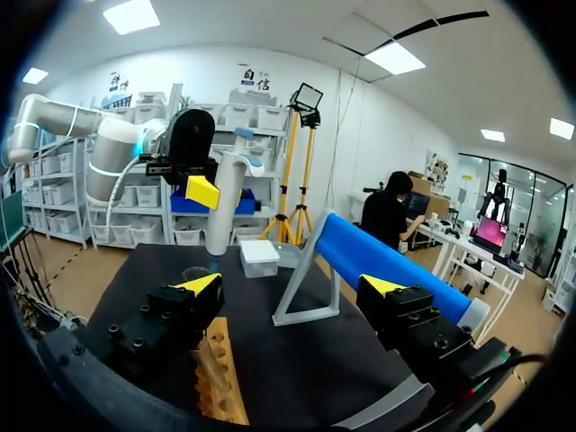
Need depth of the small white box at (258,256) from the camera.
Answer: Roughly 549 mm
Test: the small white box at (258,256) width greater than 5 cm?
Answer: Yes
